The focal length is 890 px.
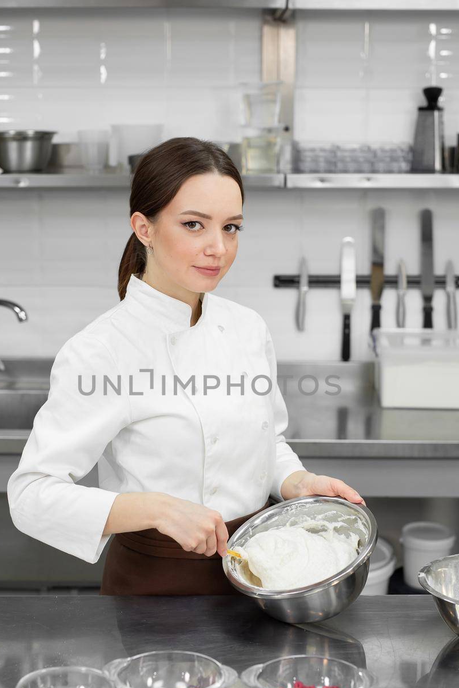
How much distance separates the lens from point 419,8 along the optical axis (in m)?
2.73

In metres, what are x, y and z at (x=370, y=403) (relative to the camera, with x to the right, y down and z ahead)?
(0.46, 0.19, 2.92)

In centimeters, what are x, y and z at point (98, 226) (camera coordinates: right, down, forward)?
(-46, -41, 311)

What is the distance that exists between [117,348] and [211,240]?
26cm

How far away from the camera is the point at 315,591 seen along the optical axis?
4.23 feet

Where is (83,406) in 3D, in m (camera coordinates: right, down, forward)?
(-0.25, 0.11, 1.52)

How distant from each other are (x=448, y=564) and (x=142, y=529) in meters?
0.50

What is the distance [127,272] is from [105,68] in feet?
5.06

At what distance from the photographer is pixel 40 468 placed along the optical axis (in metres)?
1.45

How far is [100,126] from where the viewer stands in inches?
121

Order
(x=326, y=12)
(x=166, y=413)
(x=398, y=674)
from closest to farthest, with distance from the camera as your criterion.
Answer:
(x=398, y=674), (x=166, y=413), (x=326, y=12)

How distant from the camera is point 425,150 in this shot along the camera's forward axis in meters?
2.92

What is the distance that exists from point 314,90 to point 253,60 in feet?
0.74

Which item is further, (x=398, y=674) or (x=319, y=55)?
(x=319, y=55)

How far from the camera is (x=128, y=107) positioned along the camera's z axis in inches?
120

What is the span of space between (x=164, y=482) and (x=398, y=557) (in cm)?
180

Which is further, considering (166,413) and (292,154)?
(292,154)

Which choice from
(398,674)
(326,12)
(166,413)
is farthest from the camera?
(326,12)

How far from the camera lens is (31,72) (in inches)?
119

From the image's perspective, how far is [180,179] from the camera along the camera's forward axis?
1522 mm

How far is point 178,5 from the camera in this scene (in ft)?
8.95

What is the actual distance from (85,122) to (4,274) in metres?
0.60

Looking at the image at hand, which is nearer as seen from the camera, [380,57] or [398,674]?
[398,674]
